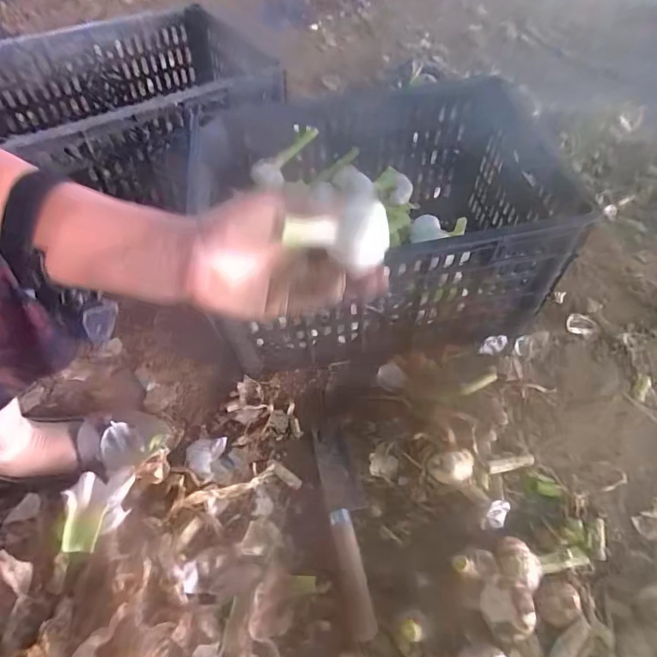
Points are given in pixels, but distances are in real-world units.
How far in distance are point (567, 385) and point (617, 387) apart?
70mm

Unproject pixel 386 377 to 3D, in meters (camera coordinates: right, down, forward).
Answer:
(0.083, 0.070, 0.597)

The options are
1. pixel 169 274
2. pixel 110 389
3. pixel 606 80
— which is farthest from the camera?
pixel 606 80

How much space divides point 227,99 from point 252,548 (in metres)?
0.61

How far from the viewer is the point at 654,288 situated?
0.68 m

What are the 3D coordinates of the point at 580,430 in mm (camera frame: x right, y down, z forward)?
(325, 132, 538)

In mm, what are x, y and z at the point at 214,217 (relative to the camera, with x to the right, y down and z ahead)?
(-73, -71, 266)

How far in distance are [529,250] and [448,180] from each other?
29.4 cm

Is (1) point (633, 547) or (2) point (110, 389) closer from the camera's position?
(1) point (633, 547)

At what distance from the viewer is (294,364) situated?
60.2cm

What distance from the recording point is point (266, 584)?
0.43 meters

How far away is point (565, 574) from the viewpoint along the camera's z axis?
0.45 m

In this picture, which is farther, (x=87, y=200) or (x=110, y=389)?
(x=110, y=389)

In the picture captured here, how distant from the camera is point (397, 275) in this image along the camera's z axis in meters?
0.47

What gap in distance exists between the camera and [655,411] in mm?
560

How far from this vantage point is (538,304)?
1.826ft

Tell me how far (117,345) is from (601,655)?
690 mm

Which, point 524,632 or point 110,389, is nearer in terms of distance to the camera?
point 524,632

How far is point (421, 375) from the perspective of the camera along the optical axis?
1.944 ft

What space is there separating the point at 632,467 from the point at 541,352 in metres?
0.18

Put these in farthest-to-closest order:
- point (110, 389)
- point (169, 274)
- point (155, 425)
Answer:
point (110, 389) > point (155, 425) > point (169, 274)

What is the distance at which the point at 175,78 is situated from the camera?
0.86 meters

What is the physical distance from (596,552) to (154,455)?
502 millimetres
